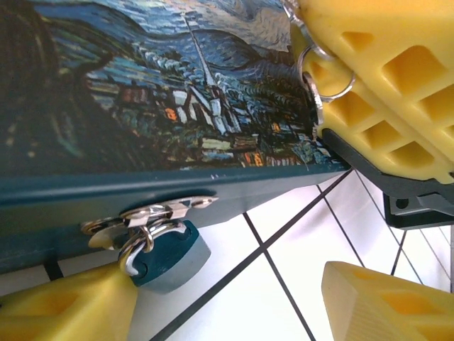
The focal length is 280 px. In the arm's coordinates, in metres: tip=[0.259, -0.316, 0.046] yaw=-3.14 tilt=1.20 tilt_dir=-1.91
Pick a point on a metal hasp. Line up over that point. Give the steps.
Metal hasp: at (145, 213)
Spot straight below the gripper: (171, 293)
Offset right in the image ≈ -0.042 m
Offset up in the image ≈ 0.000 m
Image right, in the arm's axes = (cos(yaw), sin(yaw)) = (cos(-3.14), sin(-3.14)) = (-1.000, -0.002)
Image up, in the arm's axes = (-sin(yaw), cos(yaw)) = (0.002, -1.000)
Move = offset right × image right + offset up × image up = -0.042 × (-1.000, -0.002) + 0.000 × (0.002, -1.000) = (0.042, 0.000) m
Goal = tip + move = (0.259, -0.316) + (0.042, 0.000) = (0.301, -0.316) m
Length of the move = √(0.042² + 0.000²) = 0.042 m
Lined up already (within 0.02 m)? 0.042 ≥ 0.02, so no
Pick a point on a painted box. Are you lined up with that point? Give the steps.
Painted box: at (142, 106)
Spot straight below the gripper: (171, 293)
Offset right in the image ≈ -0.052 m
Offset up in the image ≈ 0.013 m
Image right, in the arm's axes = (cos(yaw), sin(yaw)) = (cos(-3.14), sin(-3.14)) = (-1.000, -0.002)
Image up, in the arm's axes = (-sin(yaw), cos(yaw)) = (0.002, -1.000)
Move = offset right × image right + offset up × image up = -0.052 × (-1.000, -0.002) + 0.013 × (0.002, -1.000) = (0.052, -0.013) m
Goal = tip + move = (0.259, -0.316) + (0.052, -0.013) = (0.311, -0.329) m
Length of the move = √(0.052² + (-0.013)²) = 0.054 m
Lined up (within 0.02 m)? 0.054 ≥ 0.02, so no
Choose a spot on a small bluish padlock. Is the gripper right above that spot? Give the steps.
Small bluish padlock: at (169, 257)
Spot straight below the gripper: (171, 293)
Offset right in the image ≈ -0.027 m
Offset up in the image ≈ -0.002 m
Image right, in the arm's axes = (cos(yaw), sin(yaw)) = (cos(-3.14), sin(-3.14)) = (-1.000, -0.002)
Image up, in the arm's axes = (-sin(yaw), cos(yaw)) = (0.002, -1.000)
Move = offset right × image right + offset up × image up = -0.027 × (-1.000, -0.002) + (-0.002) × (0.002, -1.000) = (0.027, 0.002) m
Goal = tip + move = (0.259, -0.316) + (0.027, 0.002) = (0.286, -0.314) m
Length of the move = √(0.027² + 0.002²) = 0.027 m
Lined up (within 0.02 m)? 0.027 ≥ 0.02, so no
